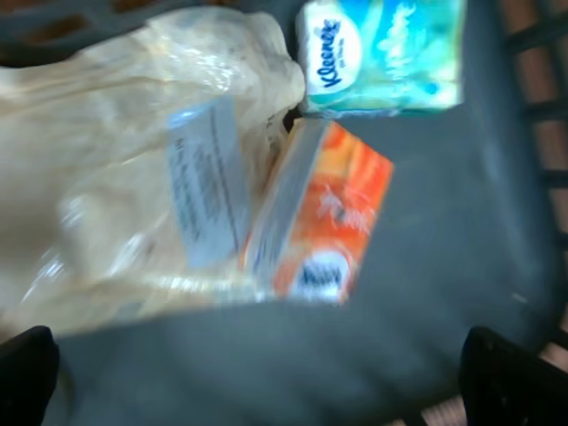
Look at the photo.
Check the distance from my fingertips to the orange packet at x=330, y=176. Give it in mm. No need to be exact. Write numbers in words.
ninety-six millimetres
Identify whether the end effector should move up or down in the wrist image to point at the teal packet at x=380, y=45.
up
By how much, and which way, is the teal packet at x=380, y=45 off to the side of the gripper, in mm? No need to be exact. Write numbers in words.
right sixty-five millimetres
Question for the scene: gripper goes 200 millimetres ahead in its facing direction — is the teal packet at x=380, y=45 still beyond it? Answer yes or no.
no
